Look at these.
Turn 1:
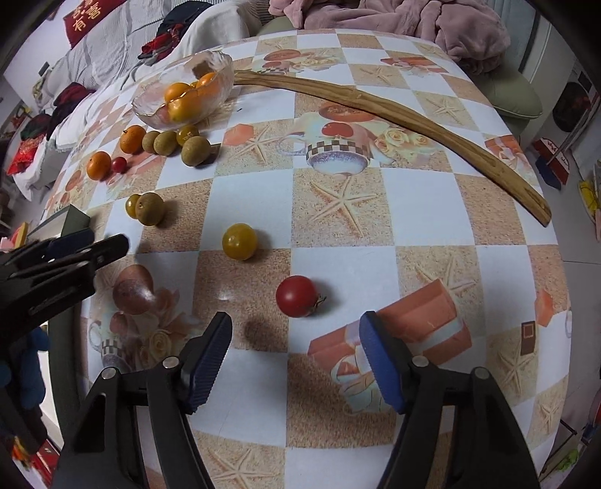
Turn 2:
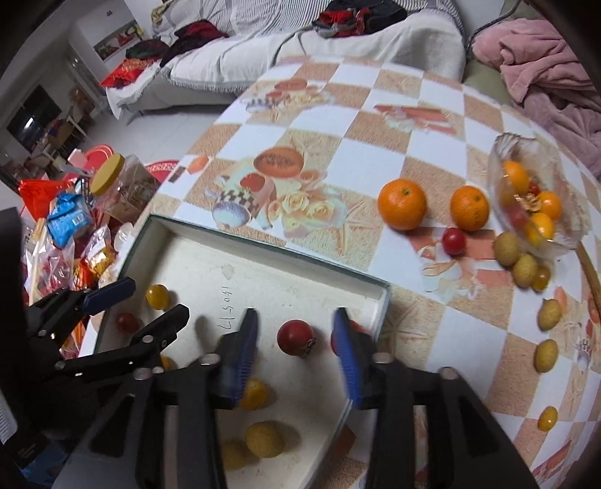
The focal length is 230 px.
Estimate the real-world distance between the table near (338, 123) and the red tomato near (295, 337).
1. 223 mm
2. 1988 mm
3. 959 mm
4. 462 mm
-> 1. 223 mm
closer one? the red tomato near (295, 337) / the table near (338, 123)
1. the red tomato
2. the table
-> 1. the red tomato
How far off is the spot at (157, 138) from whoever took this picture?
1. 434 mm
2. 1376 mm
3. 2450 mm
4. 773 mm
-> 2. 1376 mm
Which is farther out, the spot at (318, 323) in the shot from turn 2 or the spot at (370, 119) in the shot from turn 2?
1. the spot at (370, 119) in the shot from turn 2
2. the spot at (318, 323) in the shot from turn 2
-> 1. the spot at (370, 119) in the shot from turn 2
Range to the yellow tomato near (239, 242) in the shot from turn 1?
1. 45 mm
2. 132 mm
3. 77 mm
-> 2. 132 mm
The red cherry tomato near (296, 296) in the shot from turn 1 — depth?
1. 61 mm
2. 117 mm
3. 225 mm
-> 2. 117 mm
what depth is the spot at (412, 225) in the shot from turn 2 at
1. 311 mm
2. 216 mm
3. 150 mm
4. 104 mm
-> 3. 150 mm
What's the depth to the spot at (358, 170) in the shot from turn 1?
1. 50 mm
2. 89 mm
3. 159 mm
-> 3. 159 mm
